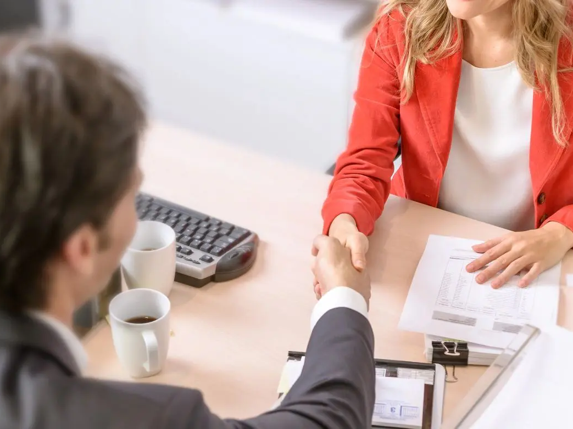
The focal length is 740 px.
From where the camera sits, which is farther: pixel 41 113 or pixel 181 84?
pixel 181 84

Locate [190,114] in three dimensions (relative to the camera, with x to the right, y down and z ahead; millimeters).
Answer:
(-363, -381, 2820)

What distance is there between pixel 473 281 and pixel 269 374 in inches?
13.3

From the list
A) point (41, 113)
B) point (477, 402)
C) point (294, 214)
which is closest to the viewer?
point (41, 113)

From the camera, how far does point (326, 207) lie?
1.18m

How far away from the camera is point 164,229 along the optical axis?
1.04 m

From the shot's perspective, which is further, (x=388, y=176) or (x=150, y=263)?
(x=388, y=176)

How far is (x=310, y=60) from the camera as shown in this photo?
2371 millimetres

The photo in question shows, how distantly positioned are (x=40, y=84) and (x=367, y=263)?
0.66 meters

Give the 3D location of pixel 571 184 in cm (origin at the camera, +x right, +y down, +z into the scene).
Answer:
(50, -5, 130)

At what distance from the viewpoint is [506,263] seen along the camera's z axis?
1077 mm

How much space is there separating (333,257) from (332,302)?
0.42 ft

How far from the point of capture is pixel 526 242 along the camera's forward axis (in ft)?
3.62

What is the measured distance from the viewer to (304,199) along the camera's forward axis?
1.27 m

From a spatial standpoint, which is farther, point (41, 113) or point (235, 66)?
point (235, 66)

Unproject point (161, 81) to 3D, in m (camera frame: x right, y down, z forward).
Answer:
(-0.47, -0.50, 2.77)

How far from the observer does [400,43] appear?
1.29 m

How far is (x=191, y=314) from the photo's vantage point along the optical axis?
101 centimetres

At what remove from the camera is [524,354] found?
2.99 feet

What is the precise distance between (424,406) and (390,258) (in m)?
0.31

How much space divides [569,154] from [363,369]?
0.67 meters

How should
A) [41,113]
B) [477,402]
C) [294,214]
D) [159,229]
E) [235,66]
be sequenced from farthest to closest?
[235,66]
[294,214]
[159,229]
[477,402]
[41,113]

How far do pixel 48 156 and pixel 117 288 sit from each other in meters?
0.49
